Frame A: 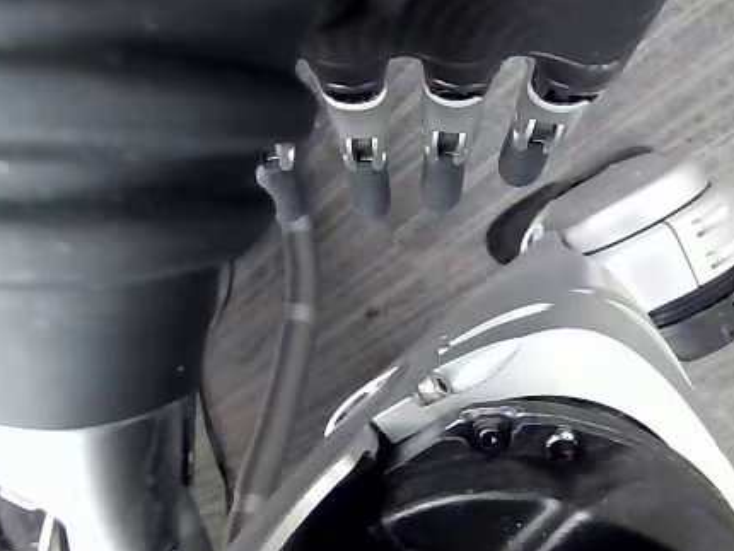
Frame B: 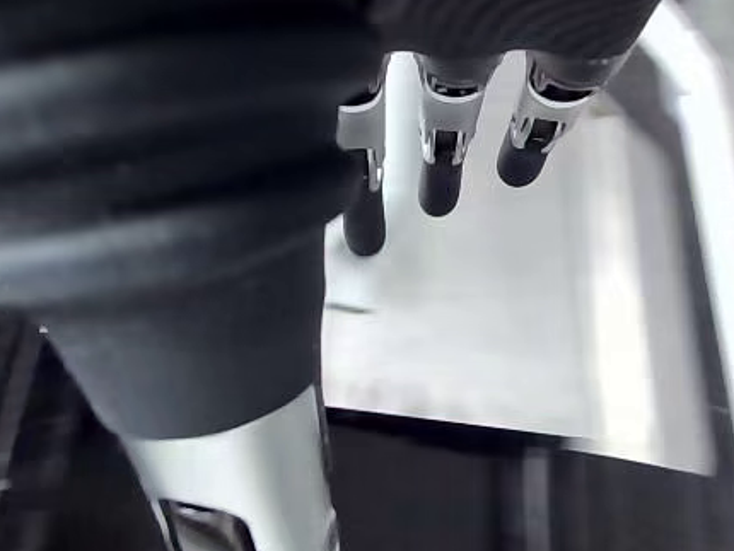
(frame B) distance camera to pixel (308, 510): 6.6 centimeters
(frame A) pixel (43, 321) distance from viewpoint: 5.9 centimeters
